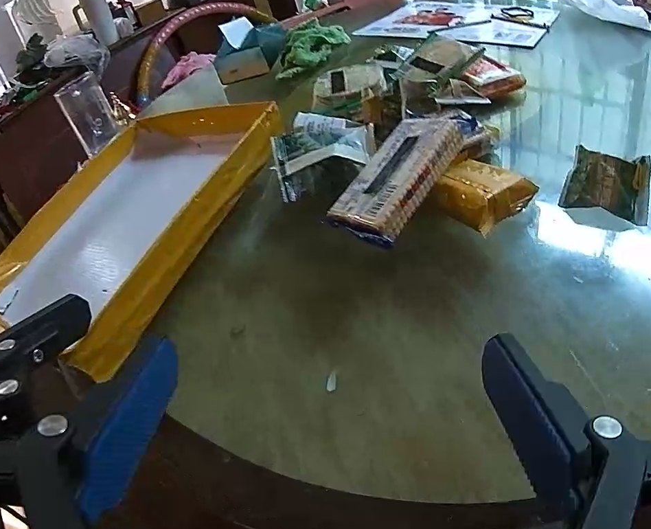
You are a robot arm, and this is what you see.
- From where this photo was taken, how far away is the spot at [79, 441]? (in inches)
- Approx. 2.7 in
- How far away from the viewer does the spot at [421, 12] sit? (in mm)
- Approx. 658 mm
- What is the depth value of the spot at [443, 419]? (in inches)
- Approx. 8.7 in
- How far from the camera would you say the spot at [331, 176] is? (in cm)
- Approx. 31.5 cm
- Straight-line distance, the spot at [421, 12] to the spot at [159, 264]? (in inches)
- Approx. 26.0 in
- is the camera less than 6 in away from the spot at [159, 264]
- No
